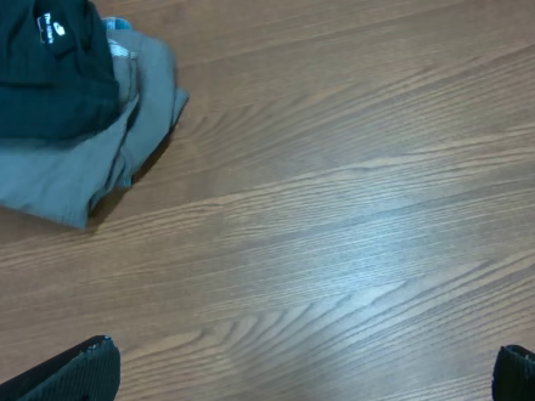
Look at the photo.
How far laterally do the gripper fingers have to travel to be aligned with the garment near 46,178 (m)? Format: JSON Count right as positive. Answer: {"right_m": -0.288}
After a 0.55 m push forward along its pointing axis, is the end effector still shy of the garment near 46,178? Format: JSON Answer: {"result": false}
